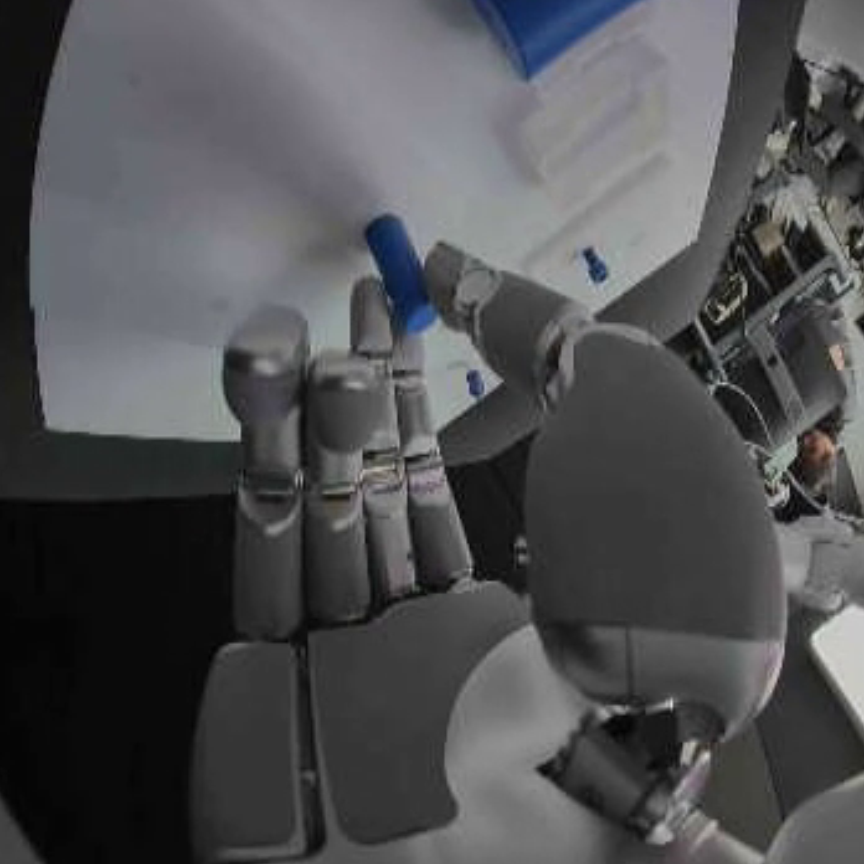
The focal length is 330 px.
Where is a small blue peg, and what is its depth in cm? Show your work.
Position in the image: (400, 274)
Endpoints: (380, 214), (421, 334)
Size in the image = √((421 - 380)² + (334 - 214)²) = 127 px
True size ≈ 4.4 cm
Depth = focal length · true size / size in the image = 330 · 4.4 / 127 = 11.4 cm
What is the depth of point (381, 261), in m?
0.120
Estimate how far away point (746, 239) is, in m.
1.025
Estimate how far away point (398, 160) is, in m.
0.114
